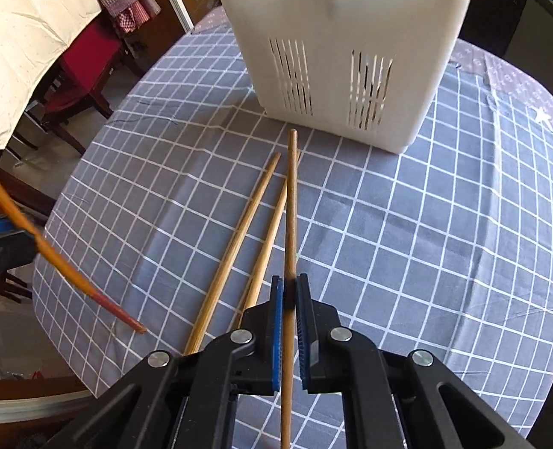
The distance from the camera to the holder near (343,38) is 114 mm.
From the lens, the spot at pixel (302,345) is about 79 mm away.
Comparing the spot at pixel (221,251) with the spot at pixel (371,309), the object at greater depth is the spot at pixel (221,251).
The Euclidean distance from the holder near (343,38) to the spot at pixel (221,251) measures 169 mm.
Looking through the camera, the spot at pixel (129,347) is about 188 mm away.
The spot at pixel (137,286) is at a depth of 203 mm.
From the lens, the spot at pixel (394,221) is about 183 mm away.
